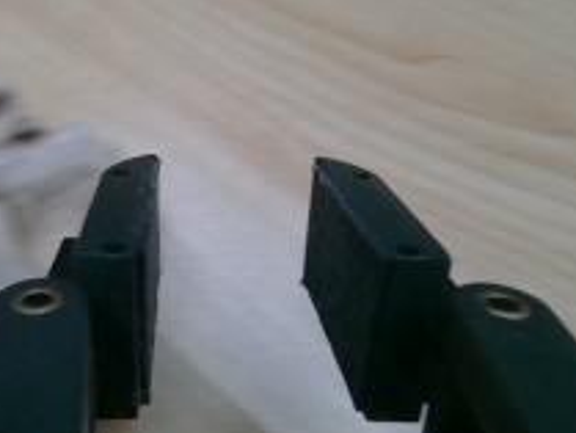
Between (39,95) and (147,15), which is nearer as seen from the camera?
(39,95)

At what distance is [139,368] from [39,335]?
17 mm

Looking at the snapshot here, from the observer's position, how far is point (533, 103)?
203 millimetres

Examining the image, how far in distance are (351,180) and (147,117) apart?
0.328ft

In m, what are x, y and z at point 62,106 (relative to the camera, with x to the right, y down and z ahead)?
(-0.070, -0.034, 0.176)

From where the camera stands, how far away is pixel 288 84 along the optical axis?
0.194m

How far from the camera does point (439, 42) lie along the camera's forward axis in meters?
0.215

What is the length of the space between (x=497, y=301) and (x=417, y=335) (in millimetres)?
10

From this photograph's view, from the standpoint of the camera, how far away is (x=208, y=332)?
0.463ft

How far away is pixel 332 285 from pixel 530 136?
0.126 meters

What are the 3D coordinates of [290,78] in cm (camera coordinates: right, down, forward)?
(0.0, -4.5, 19.6)

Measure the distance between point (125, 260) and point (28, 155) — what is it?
0.334 ft

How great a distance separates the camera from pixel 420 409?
0.271 feet

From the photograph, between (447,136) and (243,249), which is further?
(447,136)

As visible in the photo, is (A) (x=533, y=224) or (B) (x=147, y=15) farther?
(B) (x=147, y=15)

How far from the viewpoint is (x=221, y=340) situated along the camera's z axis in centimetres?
14.1

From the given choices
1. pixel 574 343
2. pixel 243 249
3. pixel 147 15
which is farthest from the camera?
pixel 147 15

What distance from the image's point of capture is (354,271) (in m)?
0.085

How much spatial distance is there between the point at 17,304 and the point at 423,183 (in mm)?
133

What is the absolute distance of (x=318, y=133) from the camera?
0.183 metres

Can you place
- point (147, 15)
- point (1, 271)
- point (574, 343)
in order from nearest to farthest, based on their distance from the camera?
point (574, 343) → point (1, 271) → point (147, 15)

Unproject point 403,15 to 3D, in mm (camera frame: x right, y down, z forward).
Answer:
(41, -73, 223)

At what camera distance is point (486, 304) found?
0.075 m
